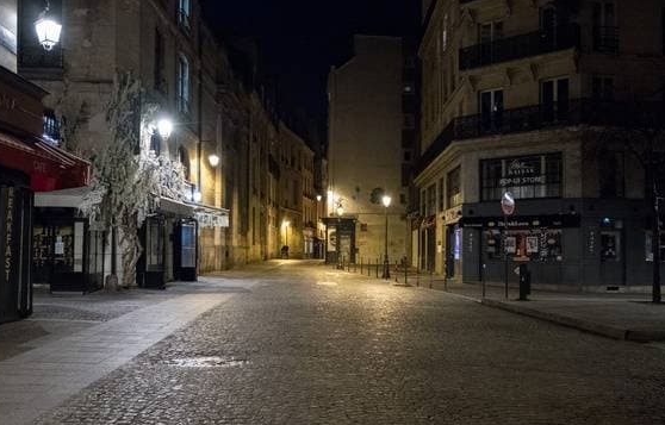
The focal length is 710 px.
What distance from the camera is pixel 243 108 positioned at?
50.4 metres

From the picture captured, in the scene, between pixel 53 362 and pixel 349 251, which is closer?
pixel 53 362

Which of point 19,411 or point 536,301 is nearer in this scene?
point 19,411

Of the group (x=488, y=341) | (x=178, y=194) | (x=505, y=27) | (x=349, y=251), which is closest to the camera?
(x=488, y=341)

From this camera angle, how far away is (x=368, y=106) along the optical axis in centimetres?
6150

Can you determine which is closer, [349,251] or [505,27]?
[505,27]

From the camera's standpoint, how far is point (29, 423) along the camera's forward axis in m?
6.61

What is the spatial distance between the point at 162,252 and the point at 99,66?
827cm

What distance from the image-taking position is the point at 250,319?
52.1 feet

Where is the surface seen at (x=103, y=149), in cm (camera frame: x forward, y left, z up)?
(2320, 746, 205)

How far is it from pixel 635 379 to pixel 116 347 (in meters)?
7.71

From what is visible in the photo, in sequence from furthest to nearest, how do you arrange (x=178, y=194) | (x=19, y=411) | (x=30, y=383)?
1. (x=178, y=194)
2. (x=30, y=383)
3. (x=19, y=411)

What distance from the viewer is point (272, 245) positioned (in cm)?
6806

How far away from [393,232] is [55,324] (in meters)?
48.5

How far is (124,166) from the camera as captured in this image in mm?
23162

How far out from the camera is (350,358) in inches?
413

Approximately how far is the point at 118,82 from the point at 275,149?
46.2 metres

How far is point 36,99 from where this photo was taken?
14.0m

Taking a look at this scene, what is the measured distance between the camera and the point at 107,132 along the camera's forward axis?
23956 millimetres

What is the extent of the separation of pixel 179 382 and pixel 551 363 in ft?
17.7

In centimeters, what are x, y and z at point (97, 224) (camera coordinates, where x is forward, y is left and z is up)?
(2288, 756, -38)

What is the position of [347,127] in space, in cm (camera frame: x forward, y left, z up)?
(6159, -128, 728)

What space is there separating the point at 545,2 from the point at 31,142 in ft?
80.7
